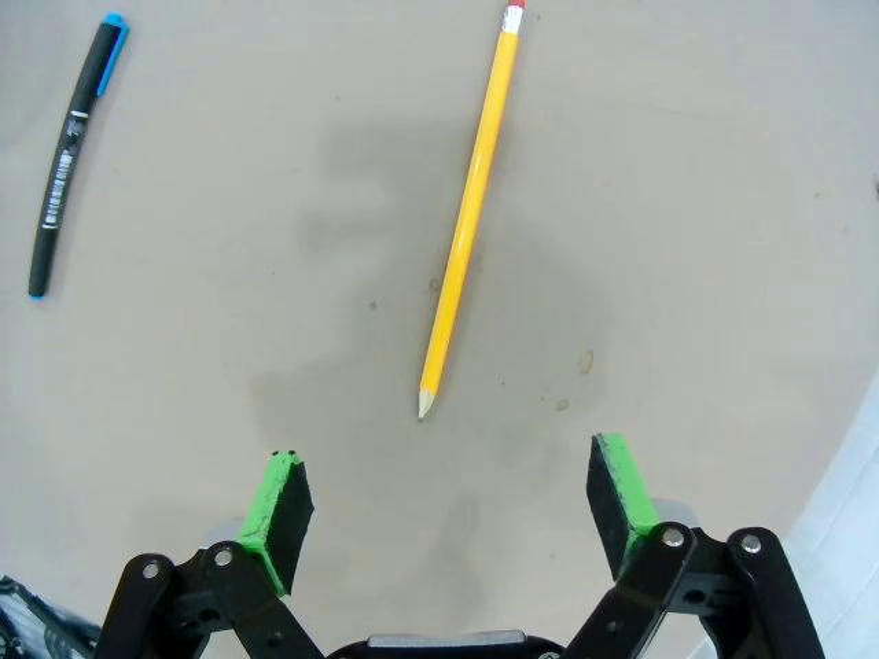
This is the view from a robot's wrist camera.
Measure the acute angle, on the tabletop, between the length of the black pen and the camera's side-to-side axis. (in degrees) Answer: 66°
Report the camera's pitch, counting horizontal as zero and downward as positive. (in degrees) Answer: 73°
